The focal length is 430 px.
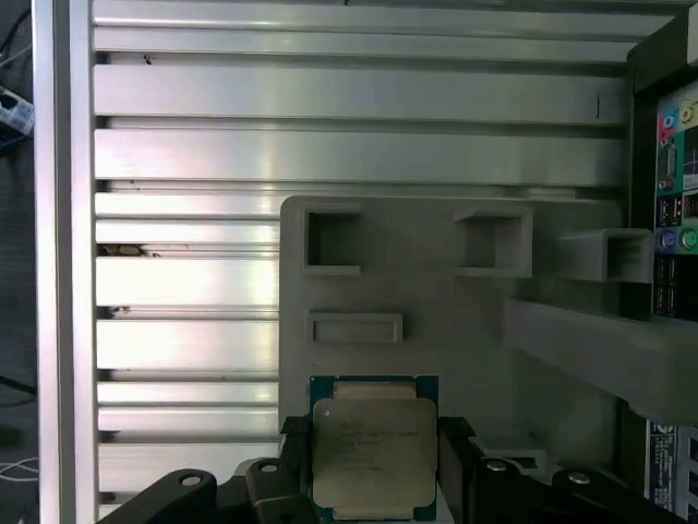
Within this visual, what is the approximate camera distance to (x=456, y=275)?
268 mm

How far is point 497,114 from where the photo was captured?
0.27 meters

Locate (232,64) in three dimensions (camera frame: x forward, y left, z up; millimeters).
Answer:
(268, 73, 127)

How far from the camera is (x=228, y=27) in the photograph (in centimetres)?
26.7

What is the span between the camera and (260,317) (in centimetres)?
27.2

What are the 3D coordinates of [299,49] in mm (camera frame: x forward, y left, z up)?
(269, 31, 136)

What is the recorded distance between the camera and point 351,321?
0.843 feet

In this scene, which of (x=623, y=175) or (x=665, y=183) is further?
(x=623, y=175)

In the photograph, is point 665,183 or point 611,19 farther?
point 611,19

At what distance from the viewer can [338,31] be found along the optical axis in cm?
27.1

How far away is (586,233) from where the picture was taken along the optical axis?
250 mm

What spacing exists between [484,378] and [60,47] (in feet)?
1.10

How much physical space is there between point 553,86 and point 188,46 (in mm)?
233

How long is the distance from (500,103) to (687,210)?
0.12 metres

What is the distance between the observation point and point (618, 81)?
0.904 ft

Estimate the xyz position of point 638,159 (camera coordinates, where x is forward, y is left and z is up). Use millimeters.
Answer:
(260, -176, 65)

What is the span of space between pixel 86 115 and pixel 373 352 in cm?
23.1

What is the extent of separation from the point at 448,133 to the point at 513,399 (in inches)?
6.84

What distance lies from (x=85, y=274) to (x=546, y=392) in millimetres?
301

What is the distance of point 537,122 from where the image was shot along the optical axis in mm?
276
